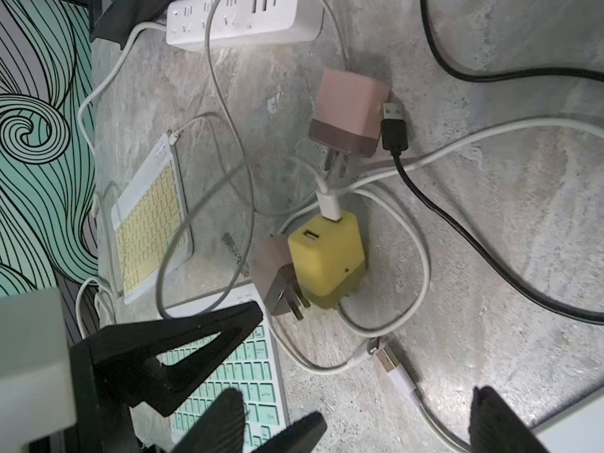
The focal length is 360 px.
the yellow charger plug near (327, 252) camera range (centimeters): 22
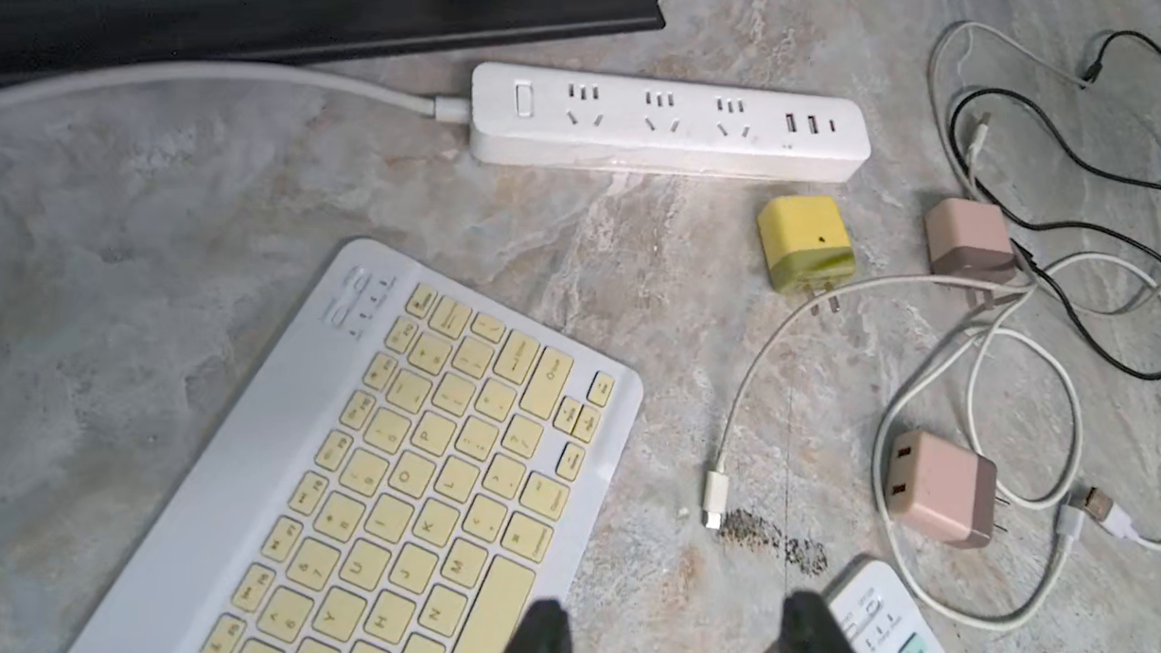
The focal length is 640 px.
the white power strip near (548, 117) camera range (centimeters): 32
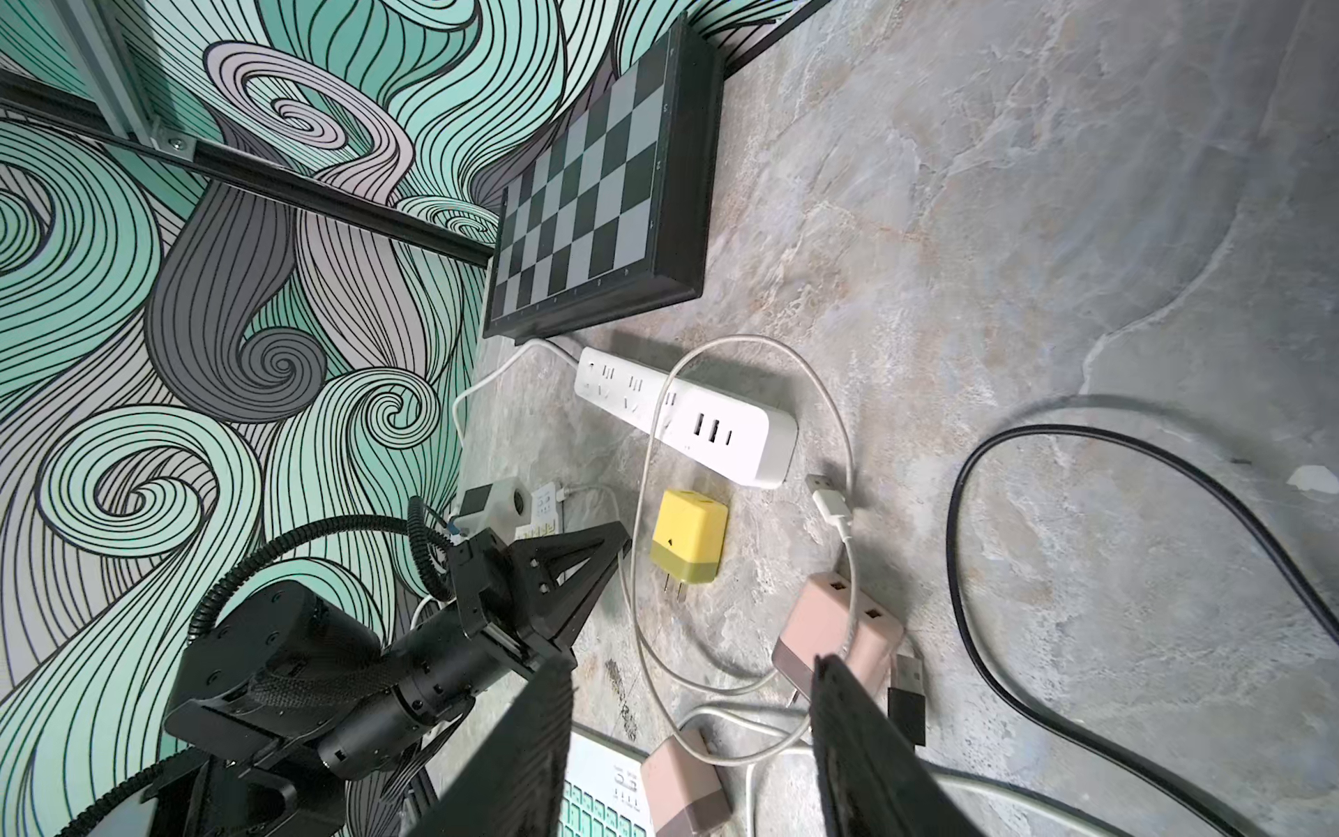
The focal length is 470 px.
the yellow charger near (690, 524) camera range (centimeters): 28
